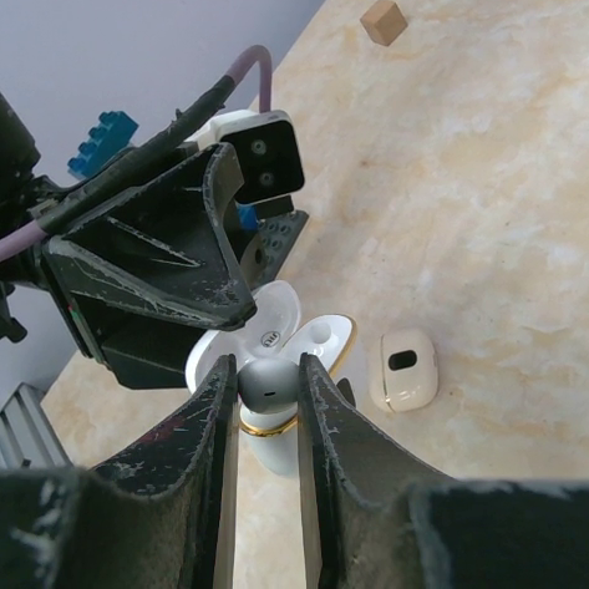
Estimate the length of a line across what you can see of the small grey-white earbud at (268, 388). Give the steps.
Actual size: about 1.5 cm
Endpoints: (268, 358), (268, 414)
Size in the image = 414 - 358 = 56 px
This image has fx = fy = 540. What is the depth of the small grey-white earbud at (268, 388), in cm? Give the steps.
Depth = focal length * actual size / size in the image = 540 * 1.5 / 56 = 14.5 cm
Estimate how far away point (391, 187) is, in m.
0.45
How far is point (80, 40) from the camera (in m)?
0.59
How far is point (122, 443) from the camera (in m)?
0.51
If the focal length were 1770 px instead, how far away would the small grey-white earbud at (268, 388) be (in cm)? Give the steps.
Depth = focal length * actual size / size in the image = 1770 * 1.5 / 56 = 47.4 cm
